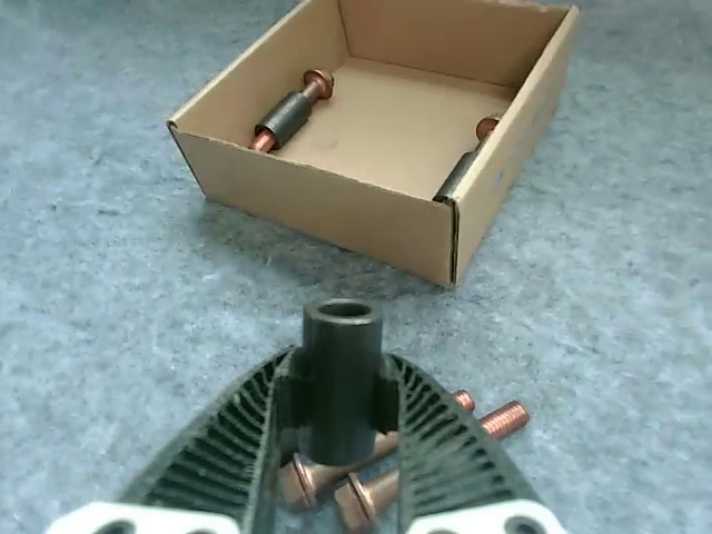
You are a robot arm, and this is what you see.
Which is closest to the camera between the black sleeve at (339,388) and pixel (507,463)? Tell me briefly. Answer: I'd say pixel (507,463).
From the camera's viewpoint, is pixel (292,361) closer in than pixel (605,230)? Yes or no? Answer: Yes
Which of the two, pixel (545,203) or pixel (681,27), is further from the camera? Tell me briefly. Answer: Pixel (681,27) is more distant.
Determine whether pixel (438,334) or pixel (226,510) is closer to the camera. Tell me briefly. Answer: That would be pixel (226,510).
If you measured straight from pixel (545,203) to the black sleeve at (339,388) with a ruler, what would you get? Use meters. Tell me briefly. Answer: About 0.176 meters.
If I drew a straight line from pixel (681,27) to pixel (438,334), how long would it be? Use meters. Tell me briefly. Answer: Around 0.271 meters.
